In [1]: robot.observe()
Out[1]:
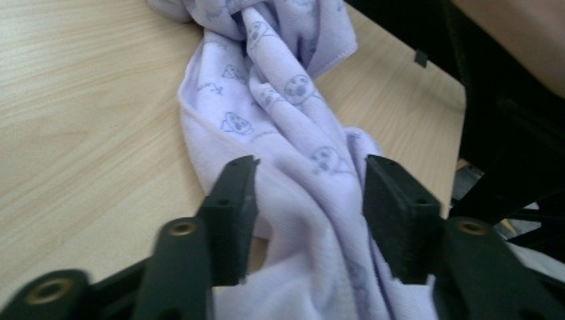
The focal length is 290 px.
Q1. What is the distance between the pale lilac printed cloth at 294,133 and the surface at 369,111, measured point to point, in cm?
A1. 15.1 centimetres

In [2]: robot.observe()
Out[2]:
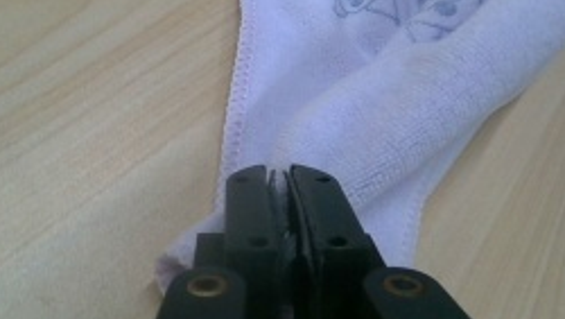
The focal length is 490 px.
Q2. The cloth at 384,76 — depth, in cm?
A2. 14.7 centimetres

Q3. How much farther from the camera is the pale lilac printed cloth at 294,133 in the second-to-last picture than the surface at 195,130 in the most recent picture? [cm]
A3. 5.5 centimetres

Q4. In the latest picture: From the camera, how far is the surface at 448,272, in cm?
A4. 14.3 centimetres

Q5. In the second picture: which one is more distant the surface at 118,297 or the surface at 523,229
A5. the surface at 523,229

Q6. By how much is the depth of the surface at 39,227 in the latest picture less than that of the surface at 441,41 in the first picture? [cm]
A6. 36.4 centimetres

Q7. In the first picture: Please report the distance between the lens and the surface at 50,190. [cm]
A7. 14.8 centimetres

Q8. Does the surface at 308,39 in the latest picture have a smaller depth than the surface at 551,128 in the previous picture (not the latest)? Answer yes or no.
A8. yes

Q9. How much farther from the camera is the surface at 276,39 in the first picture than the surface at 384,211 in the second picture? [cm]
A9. 8.2 centimetres

